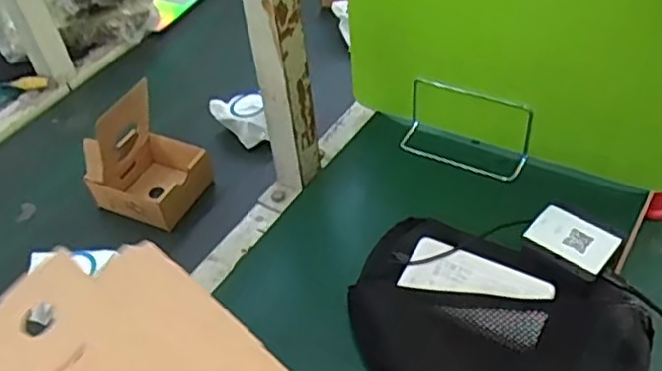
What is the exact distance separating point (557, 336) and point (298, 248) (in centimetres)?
29.8

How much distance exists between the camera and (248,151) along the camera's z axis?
882 mm

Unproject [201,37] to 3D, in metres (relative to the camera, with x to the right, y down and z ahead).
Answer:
(-0.224, -0.257, 1.156)

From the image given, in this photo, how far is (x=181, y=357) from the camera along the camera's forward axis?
0.427 meters

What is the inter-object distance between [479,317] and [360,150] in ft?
1.040

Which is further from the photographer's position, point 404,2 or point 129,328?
point 404,2

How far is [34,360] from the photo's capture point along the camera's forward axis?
0.463 metres

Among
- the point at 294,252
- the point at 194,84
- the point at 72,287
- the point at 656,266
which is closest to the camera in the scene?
the point at 72,287

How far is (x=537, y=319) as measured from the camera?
23.62 inches

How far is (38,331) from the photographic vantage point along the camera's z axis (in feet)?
1.607

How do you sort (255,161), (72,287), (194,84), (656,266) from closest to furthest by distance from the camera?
(72,287) < (255,161) < (194,84) < (656,266)

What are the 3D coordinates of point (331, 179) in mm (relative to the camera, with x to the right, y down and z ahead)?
(1, -8, 841)

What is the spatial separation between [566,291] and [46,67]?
31.49 inches

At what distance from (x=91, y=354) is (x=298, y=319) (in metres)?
0.256

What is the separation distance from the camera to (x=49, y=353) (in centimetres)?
46.4

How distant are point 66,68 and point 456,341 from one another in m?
0.736

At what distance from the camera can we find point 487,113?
2.599 feet

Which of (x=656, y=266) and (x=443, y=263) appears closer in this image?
(x=443, y=263)

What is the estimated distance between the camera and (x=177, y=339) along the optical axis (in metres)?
0.435

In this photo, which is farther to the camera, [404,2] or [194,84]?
[194,84]

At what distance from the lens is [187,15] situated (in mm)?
1229

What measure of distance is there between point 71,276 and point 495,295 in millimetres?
367

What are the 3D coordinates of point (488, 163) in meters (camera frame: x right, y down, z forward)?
(0.195, -0.028, 0.829)
